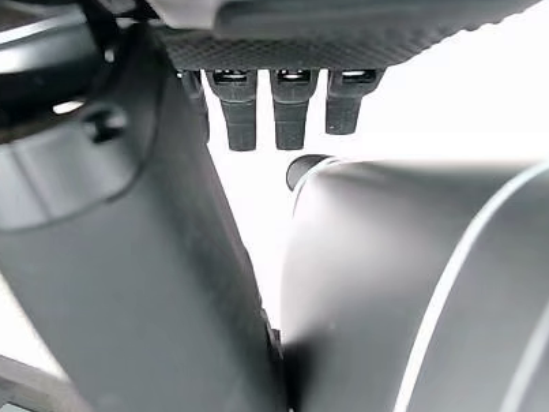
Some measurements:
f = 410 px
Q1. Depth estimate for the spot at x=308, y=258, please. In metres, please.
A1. 0.095 m

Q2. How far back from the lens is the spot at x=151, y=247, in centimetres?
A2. 6.6 cm

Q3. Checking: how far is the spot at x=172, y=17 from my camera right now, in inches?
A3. 2.7 in

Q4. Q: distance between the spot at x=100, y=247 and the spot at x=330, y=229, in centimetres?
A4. 4.8 cm

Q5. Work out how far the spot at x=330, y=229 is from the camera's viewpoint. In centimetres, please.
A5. 9.0 cm

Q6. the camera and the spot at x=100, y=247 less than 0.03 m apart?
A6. no

